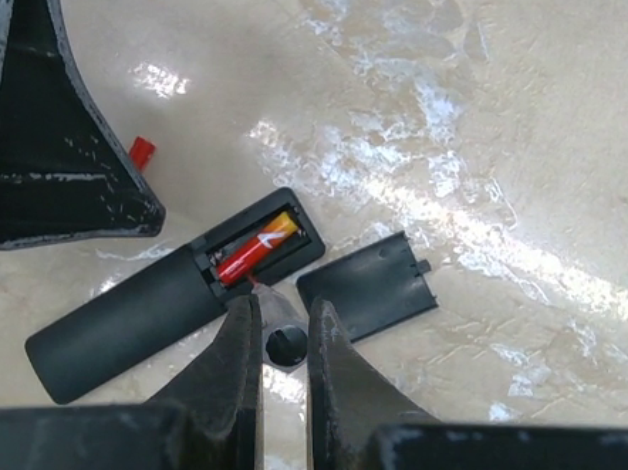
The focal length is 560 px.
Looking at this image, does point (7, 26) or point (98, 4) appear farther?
point (98, 4)

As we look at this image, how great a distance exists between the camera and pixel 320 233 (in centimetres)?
26.8

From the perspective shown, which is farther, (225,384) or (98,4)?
(98,4)

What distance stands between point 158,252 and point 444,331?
0.142 metres

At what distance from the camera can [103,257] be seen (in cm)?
27.4

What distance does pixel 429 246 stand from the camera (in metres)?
0.264

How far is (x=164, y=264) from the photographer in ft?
0.857

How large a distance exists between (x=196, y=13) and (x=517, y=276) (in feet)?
0.662

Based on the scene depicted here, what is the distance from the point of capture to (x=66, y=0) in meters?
0.286

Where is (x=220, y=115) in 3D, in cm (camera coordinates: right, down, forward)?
(-4.6, -5.9, 27.5)

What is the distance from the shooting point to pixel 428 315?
26.1 centimetres

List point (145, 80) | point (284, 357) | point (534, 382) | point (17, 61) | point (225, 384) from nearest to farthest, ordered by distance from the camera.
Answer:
point (225, 384) < point (284, 357) < point (17, 61) < point (534, 382) < point (145, 80)

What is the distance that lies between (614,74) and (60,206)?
24.7 cm

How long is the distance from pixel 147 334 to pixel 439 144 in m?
0.164

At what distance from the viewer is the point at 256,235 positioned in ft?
0.852

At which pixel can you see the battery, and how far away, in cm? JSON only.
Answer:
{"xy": [252, 252], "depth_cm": 25.6}

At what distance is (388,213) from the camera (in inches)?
10.48

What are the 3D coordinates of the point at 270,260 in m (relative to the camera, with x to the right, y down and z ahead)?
(-0.020, 0.012, 0.260)
